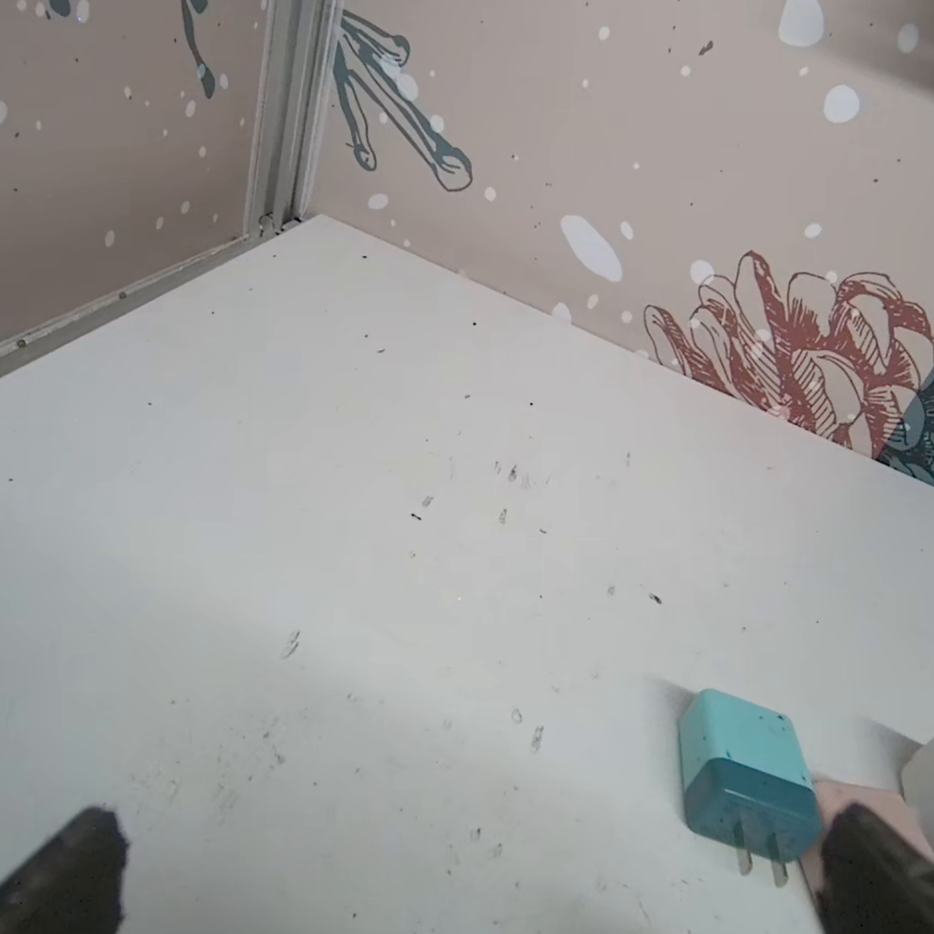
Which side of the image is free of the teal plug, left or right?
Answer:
left
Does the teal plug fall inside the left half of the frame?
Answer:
no
